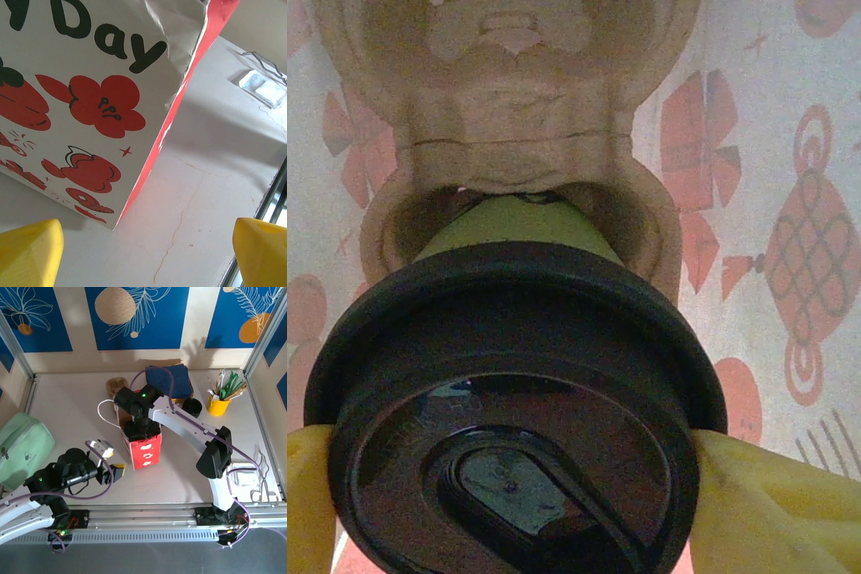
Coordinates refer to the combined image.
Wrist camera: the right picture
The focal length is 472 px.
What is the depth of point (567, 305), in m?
0.08
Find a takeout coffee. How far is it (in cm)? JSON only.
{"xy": [516, 407], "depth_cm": 7.8}
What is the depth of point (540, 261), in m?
0.08
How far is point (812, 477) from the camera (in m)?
0.07
